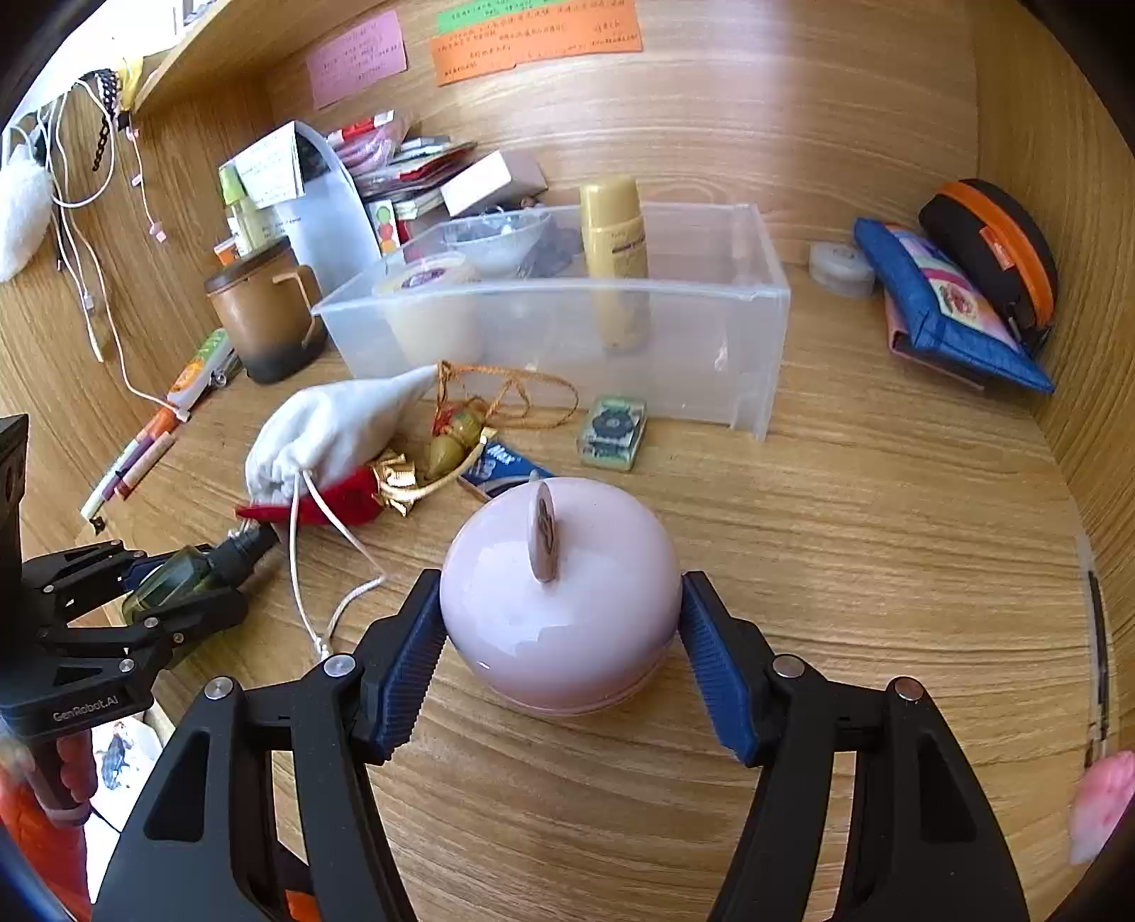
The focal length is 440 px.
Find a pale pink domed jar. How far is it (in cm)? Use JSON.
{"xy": [561, 581], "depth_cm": 8.7}
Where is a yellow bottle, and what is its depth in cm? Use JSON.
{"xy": [612, 228], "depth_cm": 20.2}
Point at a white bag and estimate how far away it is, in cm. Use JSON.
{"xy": [325, 430], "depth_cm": 16.5}
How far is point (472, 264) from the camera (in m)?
0.25
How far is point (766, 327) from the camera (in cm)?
15.3
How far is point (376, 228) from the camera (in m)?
0.33
